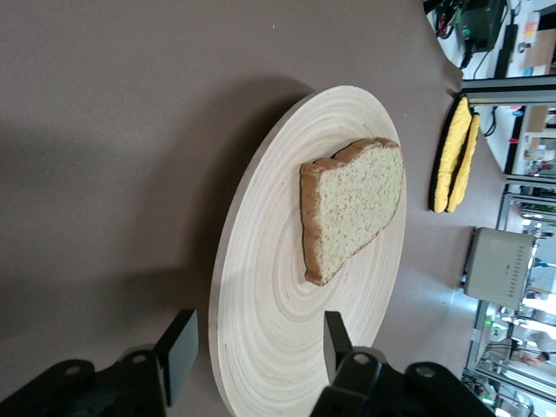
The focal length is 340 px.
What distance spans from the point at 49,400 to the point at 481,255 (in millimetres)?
1304

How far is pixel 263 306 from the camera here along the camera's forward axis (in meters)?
0.270

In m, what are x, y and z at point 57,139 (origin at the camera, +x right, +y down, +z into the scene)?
(-0.103, -0.034, 0.155)

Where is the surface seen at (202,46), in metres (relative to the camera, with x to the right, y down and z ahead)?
(-0.048, -0.102, 0.207)

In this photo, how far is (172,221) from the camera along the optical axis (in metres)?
0.211

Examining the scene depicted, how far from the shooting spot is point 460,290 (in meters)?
1.191

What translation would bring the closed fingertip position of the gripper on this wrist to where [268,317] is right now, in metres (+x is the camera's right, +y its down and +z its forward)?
(0.000, 0.024, 0.113)

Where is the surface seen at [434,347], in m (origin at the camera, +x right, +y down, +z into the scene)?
(0.451, 0.397, 0.979)

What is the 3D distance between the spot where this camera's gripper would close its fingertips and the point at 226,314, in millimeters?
49

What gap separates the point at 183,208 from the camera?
21.6cm

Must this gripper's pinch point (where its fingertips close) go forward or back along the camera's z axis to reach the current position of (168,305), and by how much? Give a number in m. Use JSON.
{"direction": "forward", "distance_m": 0.056}

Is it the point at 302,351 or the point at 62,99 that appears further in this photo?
the point at 302,351

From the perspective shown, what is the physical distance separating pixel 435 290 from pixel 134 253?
0.836 m

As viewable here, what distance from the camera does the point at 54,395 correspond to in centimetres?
9.4

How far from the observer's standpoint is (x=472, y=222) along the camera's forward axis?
1127 mm

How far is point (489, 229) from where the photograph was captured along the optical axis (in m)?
1.159

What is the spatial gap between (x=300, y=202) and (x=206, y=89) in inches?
4.79

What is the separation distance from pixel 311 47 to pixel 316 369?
1.006 feet

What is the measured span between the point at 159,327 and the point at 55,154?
0.122m

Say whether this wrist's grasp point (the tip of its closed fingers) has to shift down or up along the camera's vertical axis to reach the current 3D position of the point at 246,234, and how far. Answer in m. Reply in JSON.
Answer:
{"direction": "up", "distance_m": 0.048}

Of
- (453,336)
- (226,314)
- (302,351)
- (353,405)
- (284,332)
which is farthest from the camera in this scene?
(453,336)

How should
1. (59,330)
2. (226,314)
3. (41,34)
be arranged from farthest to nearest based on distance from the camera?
(226,314)
(59,330)
(41,34)

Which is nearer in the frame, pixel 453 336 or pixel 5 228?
pixel 5 228

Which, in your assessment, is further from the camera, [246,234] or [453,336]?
[453,336]

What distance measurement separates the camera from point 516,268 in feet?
3.540

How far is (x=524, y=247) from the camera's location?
1.073 metres

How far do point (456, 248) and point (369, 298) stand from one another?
71.5cm
